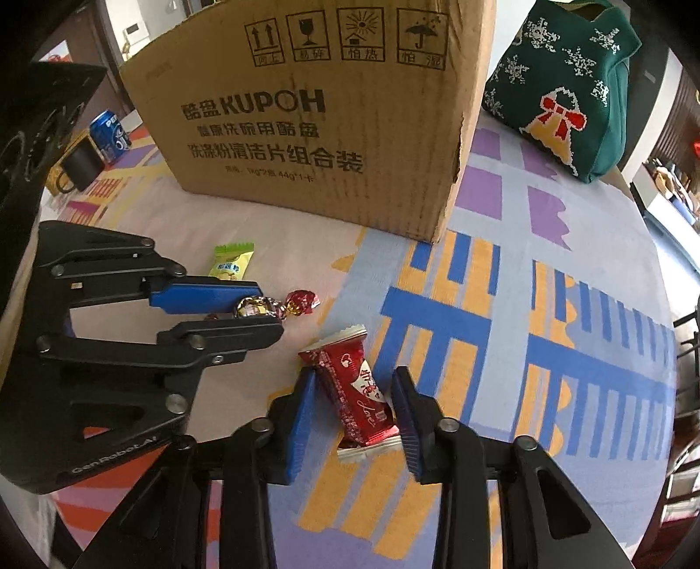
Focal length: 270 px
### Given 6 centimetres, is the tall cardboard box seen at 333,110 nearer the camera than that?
No

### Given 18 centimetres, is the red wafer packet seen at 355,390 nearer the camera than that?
Yes

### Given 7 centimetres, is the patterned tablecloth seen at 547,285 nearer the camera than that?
No

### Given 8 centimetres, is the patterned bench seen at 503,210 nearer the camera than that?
No

